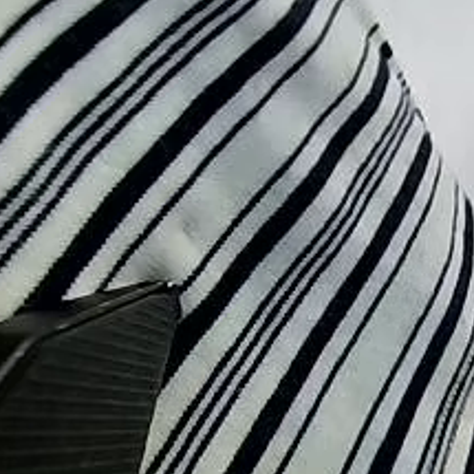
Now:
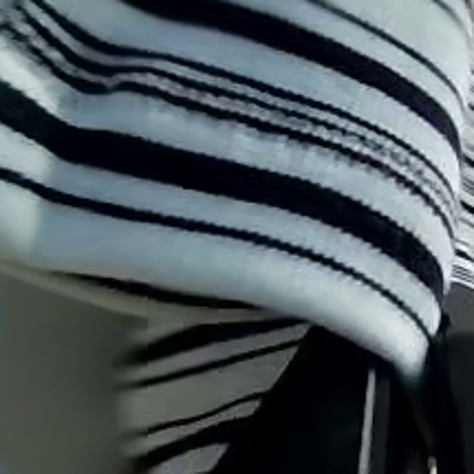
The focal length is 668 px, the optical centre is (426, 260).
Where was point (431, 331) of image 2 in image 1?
moved
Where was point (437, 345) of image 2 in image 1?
on the gripper
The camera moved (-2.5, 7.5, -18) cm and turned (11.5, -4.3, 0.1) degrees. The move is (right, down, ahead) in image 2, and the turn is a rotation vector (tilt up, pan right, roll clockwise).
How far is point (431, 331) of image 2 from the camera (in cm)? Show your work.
In image 1: it moved, so can't triangulate
Depth ~ 7.8 cm
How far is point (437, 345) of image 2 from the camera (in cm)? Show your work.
In image 1: it moves with the camera, so can't triangulate
Depth ~ 7.6 cm
